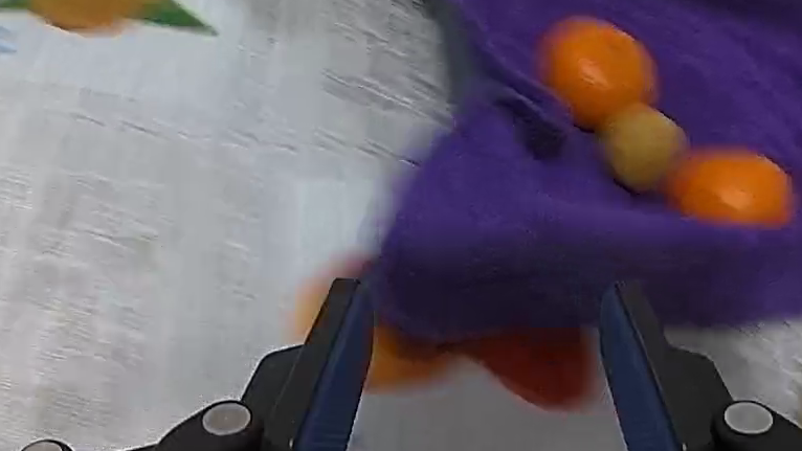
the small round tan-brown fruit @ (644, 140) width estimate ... 1.1 inches
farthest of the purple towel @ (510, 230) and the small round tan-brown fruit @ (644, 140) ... The small round tan-brown fruit
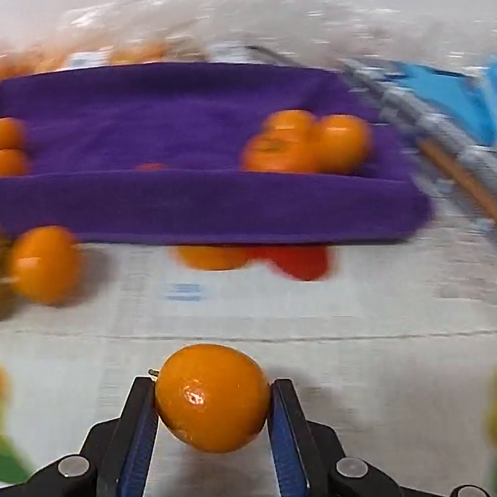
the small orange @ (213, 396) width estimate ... 1.2 inches
